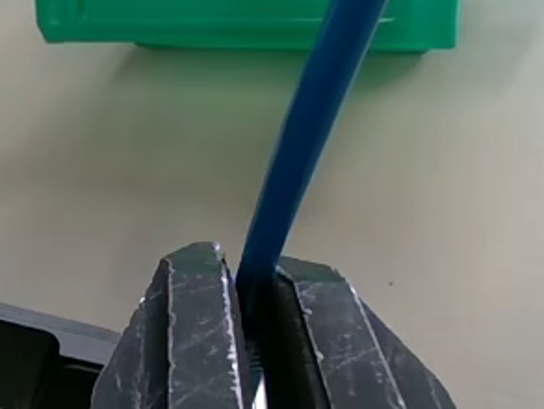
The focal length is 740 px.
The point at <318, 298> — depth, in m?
0.084 meters
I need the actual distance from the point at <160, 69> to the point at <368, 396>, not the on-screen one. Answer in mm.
175 millimeters
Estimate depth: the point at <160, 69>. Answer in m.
0.229 meters
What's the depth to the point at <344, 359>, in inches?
2.9 inches
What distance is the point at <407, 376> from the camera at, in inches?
2.9 inches
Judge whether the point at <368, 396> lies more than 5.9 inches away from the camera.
no
